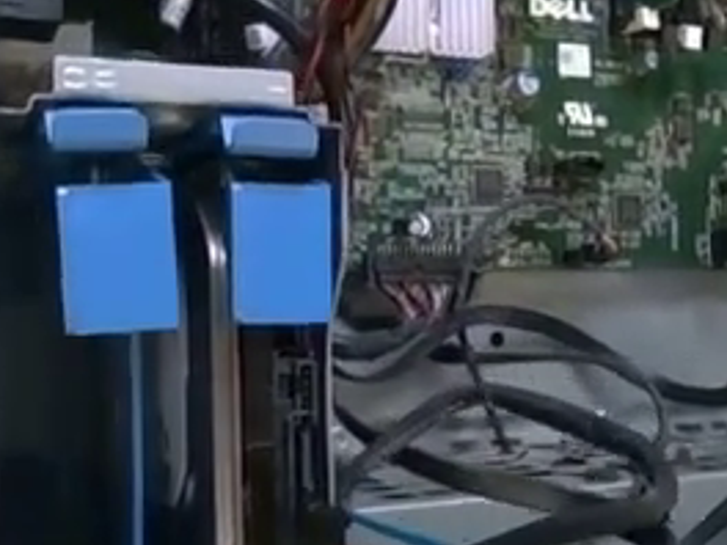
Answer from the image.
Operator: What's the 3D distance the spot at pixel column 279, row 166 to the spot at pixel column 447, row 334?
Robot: 14.8 centimetres
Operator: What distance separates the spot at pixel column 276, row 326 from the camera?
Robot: 20.7 centimetres
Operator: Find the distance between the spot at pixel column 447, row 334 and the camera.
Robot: 34.2 centimetres
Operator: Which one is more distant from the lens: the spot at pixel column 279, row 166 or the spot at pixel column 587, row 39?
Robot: the spot at pixel column 587, row 39
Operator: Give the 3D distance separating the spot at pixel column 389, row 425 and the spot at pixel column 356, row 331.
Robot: 3.5 centimetres
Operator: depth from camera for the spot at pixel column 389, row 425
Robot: 36.7 centimetres
